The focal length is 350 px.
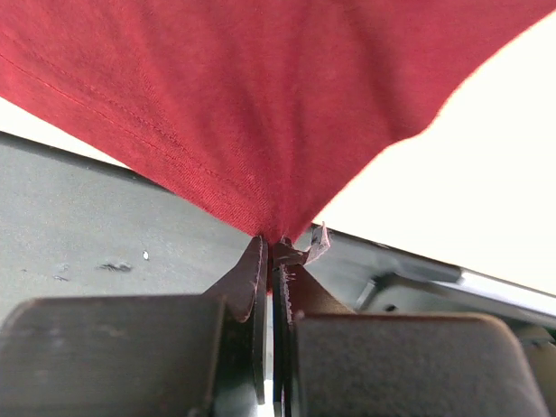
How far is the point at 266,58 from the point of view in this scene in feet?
0.402

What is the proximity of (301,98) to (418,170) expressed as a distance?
59 mm

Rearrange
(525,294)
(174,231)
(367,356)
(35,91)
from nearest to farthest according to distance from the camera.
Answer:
(367,356) < (35,91) < (174,231) < (525,294)

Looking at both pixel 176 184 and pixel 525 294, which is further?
pixel 525 294

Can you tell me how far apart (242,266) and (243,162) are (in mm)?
46

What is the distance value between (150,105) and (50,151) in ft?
0.155

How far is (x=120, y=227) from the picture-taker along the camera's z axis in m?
0.156

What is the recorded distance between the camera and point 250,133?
0.135m

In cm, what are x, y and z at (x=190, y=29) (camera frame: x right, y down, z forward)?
(-2.9, -6.0, 11.8)

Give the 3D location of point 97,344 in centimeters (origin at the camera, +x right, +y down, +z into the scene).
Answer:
(-1.6, 1.2, 3.2)

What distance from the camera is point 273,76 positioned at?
126 mm

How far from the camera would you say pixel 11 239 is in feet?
0.514

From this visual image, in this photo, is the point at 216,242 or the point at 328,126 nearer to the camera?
the point at 328,126

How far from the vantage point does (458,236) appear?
16.5 centimetres

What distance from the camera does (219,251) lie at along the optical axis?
16.4cm

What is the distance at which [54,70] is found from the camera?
4.87 inches

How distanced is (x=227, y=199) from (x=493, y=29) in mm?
115

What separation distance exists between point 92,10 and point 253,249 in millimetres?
98

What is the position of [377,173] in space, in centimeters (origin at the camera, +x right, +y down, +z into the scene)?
(4.2, -1.5, 14.8)

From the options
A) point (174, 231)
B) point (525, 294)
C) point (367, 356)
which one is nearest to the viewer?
point (367, 356)

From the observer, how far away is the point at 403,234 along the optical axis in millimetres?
164

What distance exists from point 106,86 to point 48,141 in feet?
0.115
